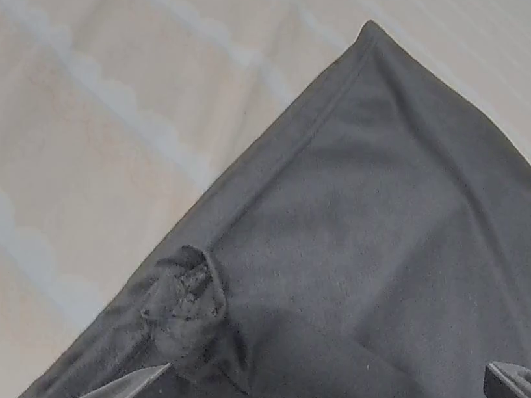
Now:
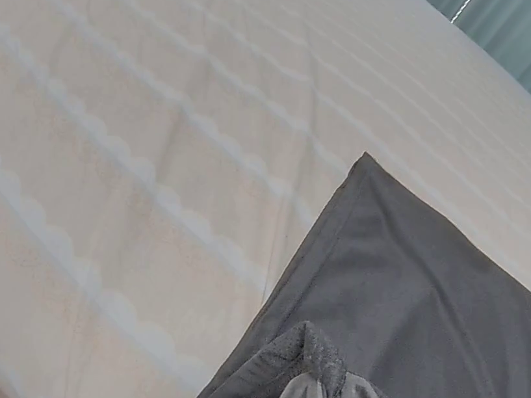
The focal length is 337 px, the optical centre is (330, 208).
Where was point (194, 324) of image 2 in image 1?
[89, 231]
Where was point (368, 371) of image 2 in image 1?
[360, 308]
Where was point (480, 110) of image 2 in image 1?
[518, 18]
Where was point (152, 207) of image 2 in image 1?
[61, 78]
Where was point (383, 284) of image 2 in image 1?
[392, 187]
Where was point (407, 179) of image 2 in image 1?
[430, 66]
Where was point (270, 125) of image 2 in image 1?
out of view
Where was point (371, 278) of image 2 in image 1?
[373, 176]
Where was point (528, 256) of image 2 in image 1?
out of view
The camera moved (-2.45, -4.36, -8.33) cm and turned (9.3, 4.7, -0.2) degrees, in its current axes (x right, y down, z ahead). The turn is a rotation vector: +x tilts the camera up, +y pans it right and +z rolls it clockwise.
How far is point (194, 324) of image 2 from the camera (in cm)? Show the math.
Match in image 1: (89, 231)
Lens distortion: too large to triangulate
Depth ≈ 19.1 cm
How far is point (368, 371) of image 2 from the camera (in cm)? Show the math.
Match in image 1: (360, 308)
Lens distortion: too large to triangulate
Depth ≈ 22.0 cm
